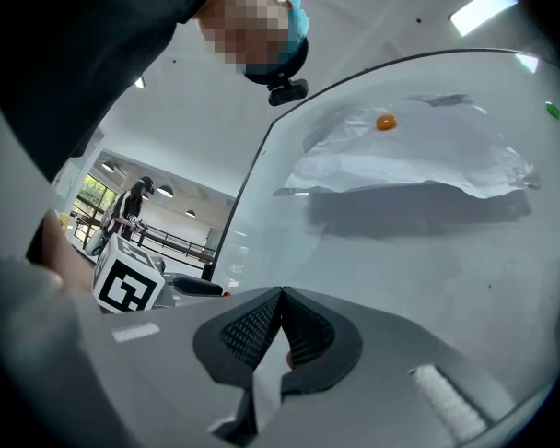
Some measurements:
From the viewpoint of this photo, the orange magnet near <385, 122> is 14.1 centimetres away.
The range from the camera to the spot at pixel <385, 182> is 9.8 centimetres.
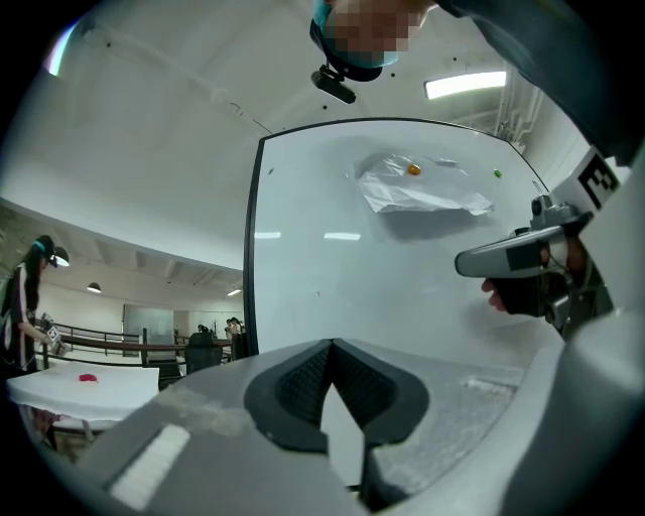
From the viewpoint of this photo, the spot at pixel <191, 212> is 188.8 centimetres away.
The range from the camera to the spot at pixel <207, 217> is 213.5 centimetres.
